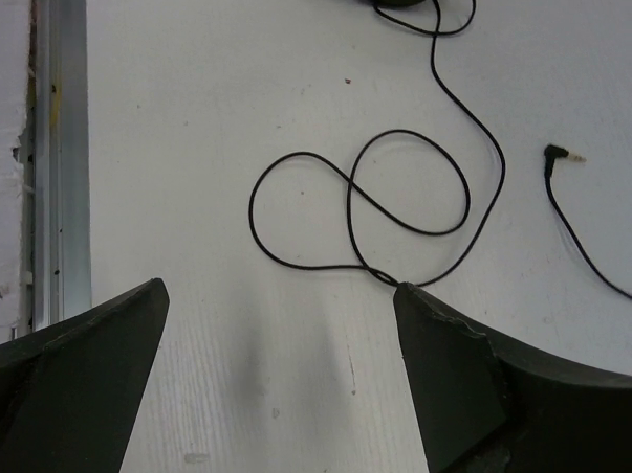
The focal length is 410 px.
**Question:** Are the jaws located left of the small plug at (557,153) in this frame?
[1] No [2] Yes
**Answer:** 2

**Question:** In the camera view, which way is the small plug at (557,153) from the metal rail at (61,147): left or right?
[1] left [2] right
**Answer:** 2

